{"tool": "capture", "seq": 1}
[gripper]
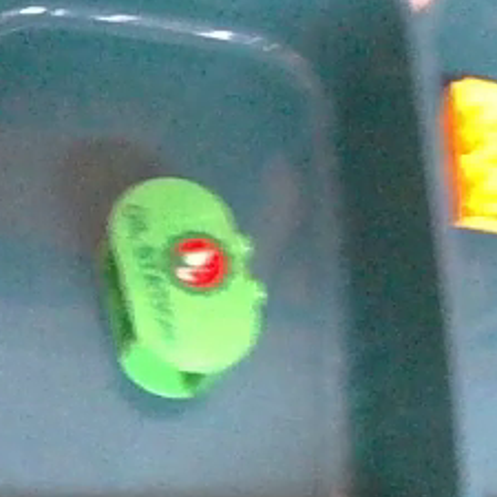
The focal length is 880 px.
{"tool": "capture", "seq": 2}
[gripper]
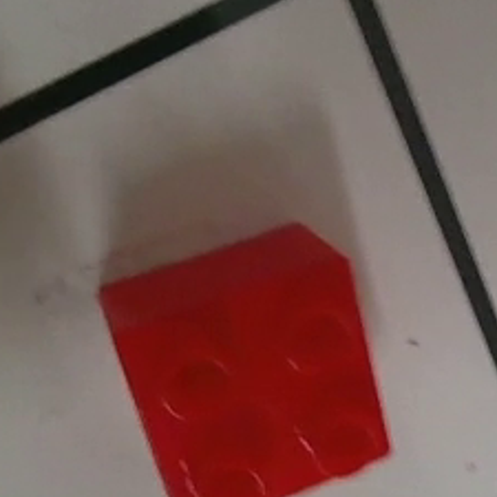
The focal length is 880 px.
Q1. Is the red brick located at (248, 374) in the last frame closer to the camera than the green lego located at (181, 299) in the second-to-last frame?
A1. yes

